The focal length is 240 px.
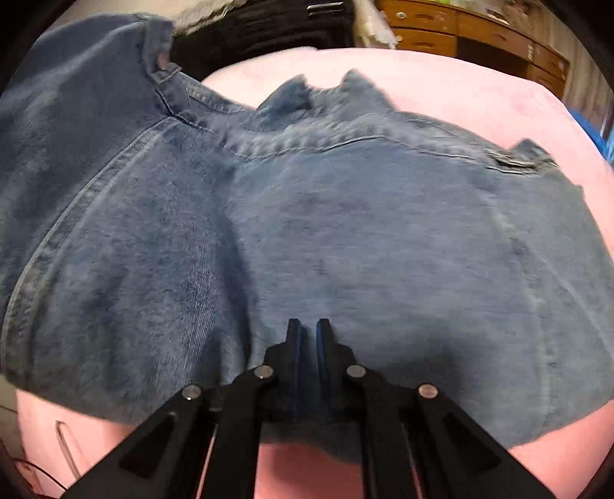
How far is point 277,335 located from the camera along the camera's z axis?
11.9cm

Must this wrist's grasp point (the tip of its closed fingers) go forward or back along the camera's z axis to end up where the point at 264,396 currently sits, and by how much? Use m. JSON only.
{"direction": "back", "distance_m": 0.061}

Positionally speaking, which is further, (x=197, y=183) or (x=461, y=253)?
(x=197, y=183)

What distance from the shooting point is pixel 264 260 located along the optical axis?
140mm

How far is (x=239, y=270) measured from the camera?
0.455 ft

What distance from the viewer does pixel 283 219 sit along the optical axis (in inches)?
5.76

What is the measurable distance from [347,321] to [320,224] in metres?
0.059

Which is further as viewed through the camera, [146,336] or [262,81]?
[262,81]

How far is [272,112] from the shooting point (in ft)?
0.692

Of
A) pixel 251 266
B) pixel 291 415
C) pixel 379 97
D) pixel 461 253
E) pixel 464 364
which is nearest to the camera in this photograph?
pixel 291 415

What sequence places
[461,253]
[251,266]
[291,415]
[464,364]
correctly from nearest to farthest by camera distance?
[291,415]
[464,364]
[461,253]
[251,266]

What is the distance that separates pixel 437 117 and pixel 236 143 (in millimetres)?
217

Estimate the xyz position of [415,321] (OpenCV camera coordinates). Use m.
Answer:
(0.054, 0.029, 0.107)

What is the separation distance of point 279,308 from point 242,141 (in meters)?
0.161

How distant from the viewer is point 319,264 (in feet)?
0.427

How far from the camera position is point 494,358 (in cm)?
8.5

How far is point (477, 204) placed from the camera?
12.2 centimetres

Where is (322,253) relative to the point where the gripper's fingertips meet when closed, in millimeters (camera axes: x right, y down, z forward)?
(7, -43, 3)

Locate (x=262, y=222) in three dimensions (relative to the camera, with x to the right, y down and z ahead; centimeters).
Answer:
(-3.0, -2.8, 15.0)

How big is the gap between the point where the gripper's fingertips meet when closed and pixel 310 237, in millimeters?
53

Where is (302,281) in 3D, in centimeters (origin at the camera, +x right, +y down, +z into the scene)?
(-0.3, 1.0, 12.9)

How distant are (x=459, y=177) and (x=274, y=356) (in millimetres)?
162

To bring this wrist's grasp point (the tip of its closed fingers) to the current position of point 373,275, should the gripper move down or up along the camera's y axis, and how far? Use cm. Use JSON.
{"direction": "up", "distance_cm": 3.0}

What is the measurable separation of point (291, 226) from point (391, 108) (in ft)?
0.579

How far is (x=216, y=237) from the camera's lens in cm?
14.3

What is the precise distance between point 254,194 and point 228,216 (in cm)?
2.5

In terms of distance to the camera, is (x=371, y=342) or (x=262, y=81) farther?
(x=262, y=81)
